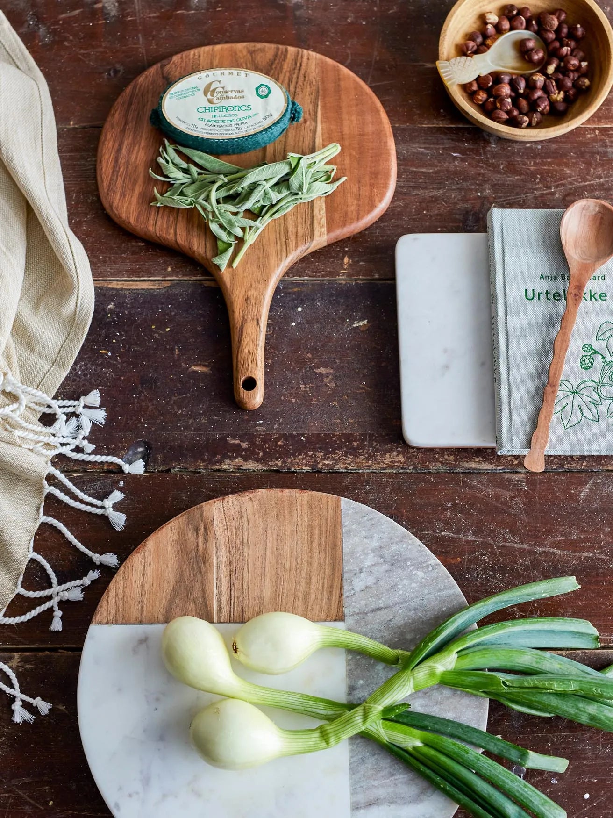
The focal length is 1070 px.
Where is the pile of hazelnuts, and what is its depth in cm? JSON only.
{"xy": [539, 84], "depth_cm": 86.0}
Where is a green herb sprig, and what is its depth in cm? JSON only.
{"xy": [241, 192], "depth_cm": 83.4}
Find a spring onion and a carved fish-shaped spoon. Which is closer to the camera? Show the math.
Spring onion: at (262, 736), depth ≈ 70.5 cm
Carved fish-shaped spoon: at (491, 60), depth ≈ 87.2 cm
Depths: 70.5 < 87.2
Closer: spring onion
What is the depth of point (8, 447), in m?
0.797
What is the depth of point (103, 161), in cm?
85.7
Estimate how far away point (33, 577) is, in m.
0.811
